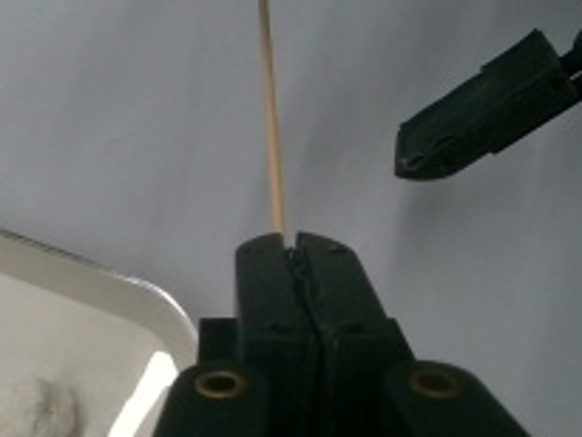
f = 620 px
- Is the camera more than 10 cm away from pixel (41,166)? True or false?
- True
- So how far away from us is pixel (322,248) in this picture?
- 10.2 cm
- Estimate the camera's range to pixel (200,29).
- 21.4 cm
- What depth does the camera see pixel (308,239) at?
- 10.6 cm
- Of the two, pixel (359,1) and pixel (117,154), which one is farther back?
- Pixel (359,1)
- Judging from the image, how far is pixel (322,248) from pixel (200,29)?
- 13.8 cm
